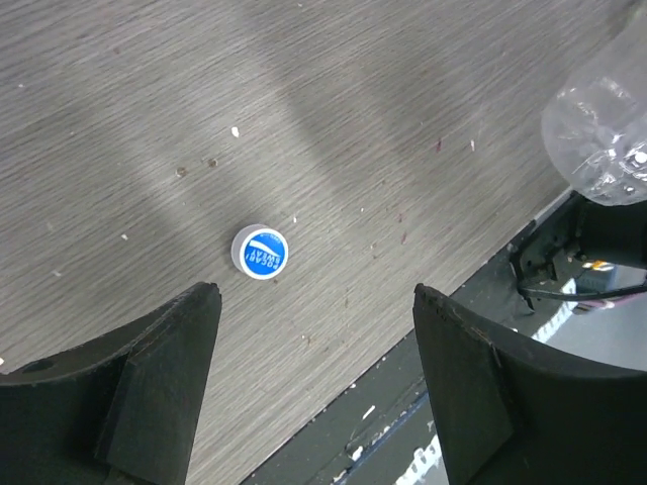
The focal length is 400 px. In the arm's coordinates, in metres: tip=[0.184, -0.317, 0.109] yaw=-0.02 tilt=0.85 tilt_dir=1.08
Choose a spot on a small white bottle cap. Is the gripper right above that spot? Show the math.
Small white bottle cap: at (259, 248)
Spot straight below the gripper: (249, 259)
Offset right in the image ≈ 0.006 m
Offset up in the image ≈ 0.006 m
Image right, in the arm's axes = (cos(yaw), sin(yaw)) = (cos(-0.02), sin(-0.02)) = (1.000, -0.020)
Image up, in the arm's axes = (-sin(yaw), cos(yaw)) = (0.020, 1.000)
Move = offset right · image right + offset up · image up = 0.006 · (1.000, -0.020) + 0.006 · (0.020, 1.000) = (0.006, 0.006) m
Target = tip + move = (0.184, -0.317) + (0.006, 0.006) = (0.190, -0.311) m
Distance to move = √(0.006² + 0.006²) = 0.008 m
Lined up (within 0.02 m)? 0.008 < 0.02, so yes
